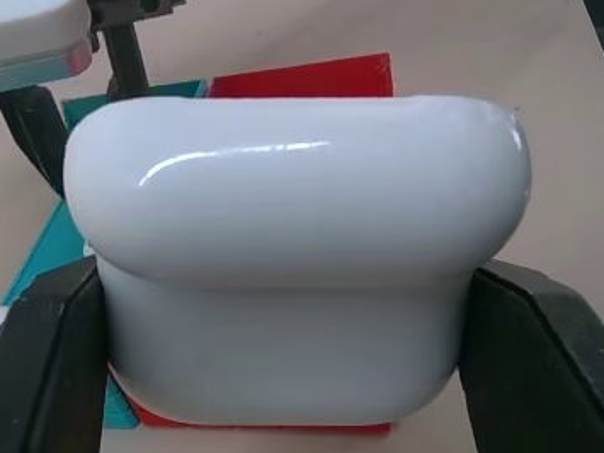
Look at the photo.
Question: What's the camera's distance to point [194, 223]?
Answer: Roughly 7.3 cm.

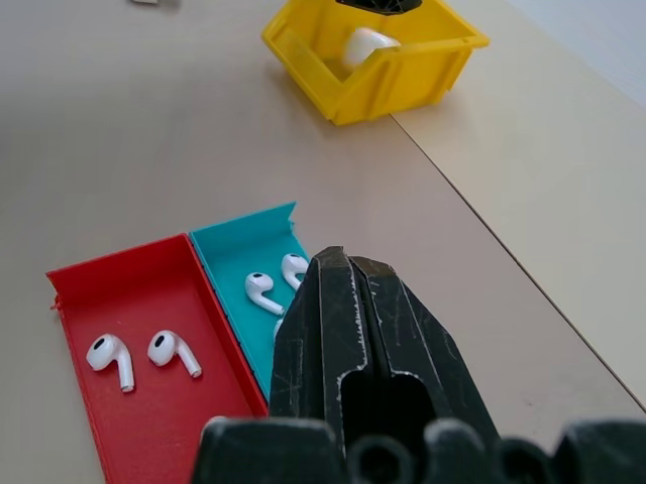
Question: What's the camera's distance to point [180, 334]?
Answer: Roughly 21.9 cm.

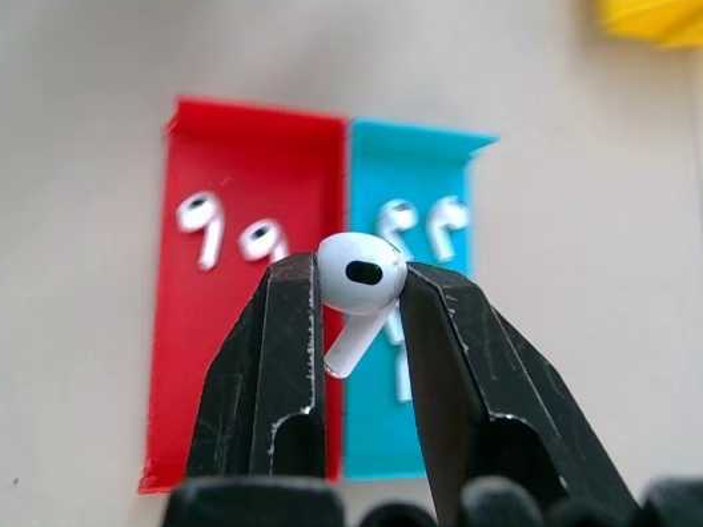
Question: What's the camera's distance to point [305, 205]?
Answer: Roughly 23.5 cm.

